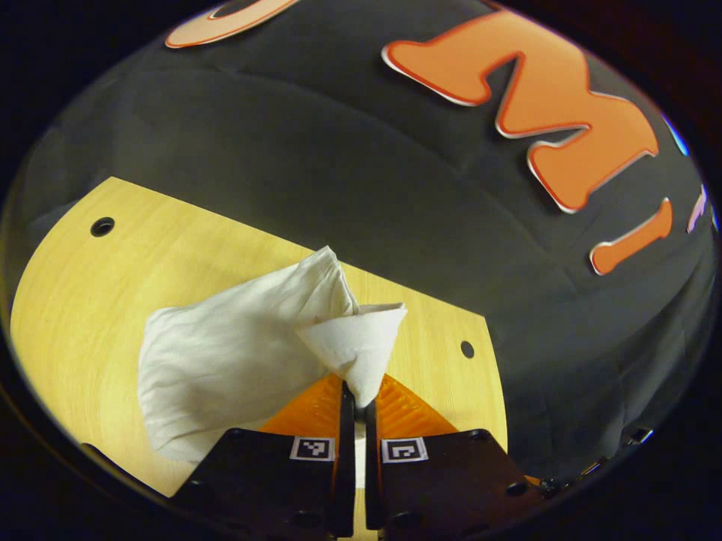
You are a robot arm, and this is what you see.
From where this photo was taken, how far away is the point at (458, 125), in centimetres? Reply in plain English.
Its depth is about 23.0cm.
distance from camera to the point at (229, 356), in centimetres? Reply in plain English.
It's 23.6cm away.
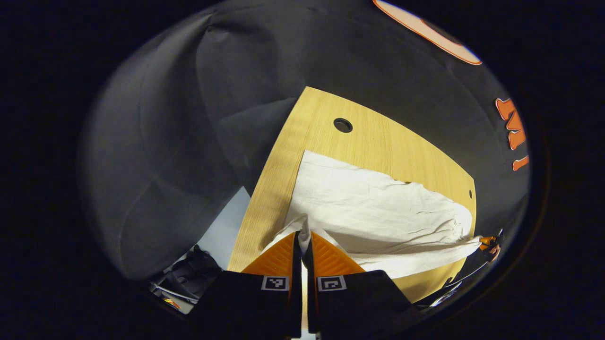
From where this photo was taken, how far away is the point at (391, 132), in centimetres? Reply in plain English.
Its depth is about 40.7cm.
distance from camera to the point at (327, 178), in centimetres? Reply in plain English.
It's 30.6cm away.
